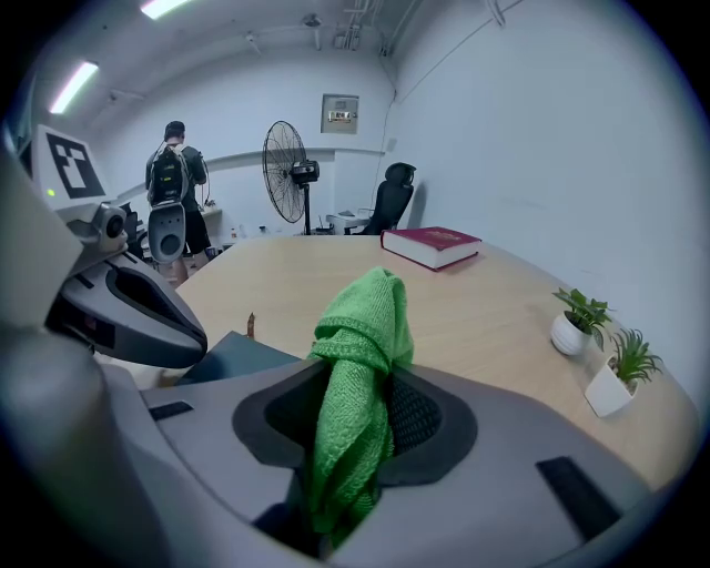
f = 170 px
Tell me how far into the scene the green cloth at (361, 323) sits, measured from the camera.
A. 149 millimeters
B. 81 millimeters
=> B. 81 millimeters
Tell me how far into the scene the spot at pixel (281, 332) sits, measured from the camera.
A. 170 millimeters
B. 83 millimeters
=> A. 170 millimeters
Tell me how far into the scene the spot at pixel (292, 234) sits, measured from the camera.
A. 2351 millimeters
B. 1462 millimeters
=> A. 2351 millimeters
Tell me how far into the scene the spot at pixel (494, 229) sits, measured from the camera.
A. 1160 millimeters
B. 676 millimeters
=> B. 676 millimeters
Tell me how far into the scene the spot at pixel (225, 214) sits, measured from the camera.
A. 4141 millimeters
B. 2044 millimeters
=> B. 2044 millimeters
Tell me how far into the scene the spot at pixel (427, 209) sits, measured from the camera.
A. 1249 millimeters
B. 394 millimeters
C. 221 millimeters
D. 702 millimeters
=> A. 1249 millimeters
